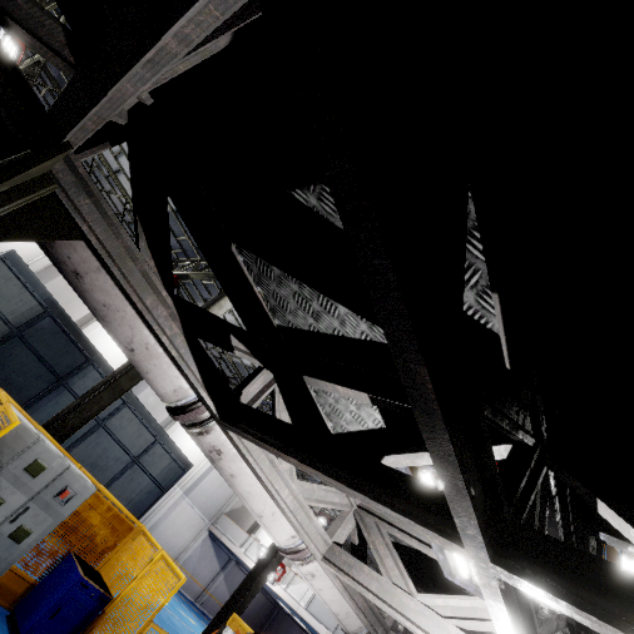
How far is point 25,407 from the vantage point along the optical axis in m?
12.1

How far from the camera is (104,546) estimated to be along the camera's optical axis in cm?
775

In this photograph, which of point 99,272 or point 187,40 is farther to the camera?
point 99,272

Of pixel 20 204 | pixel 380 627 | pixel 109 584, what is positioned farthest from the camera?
pixel 109 584

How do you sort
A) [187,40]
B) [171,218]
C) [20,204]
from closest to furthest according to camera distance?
[187,40], [20,204], [171,218]

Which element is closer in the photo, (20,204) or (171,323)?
(20,204)

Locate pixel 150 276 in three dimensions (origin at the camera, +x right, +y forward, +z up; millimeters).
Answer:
(-1043, 2511, 251)

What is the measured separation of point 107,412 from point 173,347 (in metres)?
13.2

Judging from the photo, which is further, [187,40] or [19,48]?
[19,48]

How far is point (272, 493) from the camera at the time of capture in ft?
11.0

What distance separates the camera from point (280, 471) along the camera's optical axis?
3.40 metres

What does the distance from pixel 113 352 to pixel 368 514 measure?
22386mm

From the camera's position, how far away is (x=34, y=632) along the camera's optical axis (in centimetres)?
610

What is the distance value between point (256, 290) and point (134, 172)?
1.12 meters

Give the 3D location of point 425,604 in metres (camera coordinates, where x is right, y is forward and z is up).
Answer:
(0.89, 3.24, -2.37)

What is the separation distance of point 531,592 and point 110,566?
8.83m

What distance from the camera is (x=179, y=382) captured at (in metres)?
2.89

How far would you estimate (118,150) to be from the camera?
46.0 feet

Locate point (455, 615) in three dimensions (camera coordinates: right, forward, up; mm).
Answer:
(1088, 3095, -2360)

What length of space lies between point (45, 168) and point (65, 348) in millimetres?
13013

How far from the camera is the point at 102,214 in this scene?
2324 mm

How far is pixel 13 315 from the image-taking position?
1179 centimetres

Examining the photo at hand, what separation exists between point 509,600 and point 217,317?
2.32 metres
